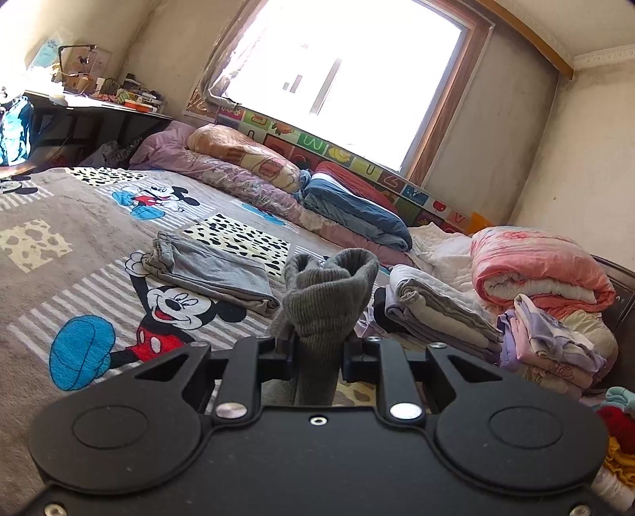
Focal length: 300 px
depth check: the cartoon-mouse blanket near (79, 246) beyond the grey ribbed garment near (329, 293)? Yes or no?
Yes

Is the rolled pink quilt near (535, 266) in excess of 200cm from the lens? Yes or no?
No

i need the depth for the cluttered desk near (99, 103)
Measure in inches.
37.2in

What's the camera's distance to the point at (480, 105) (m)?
1.567m

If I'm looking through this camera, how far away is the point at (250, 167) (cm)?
130.7cm

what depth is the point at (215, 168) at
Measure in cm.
122.0cm

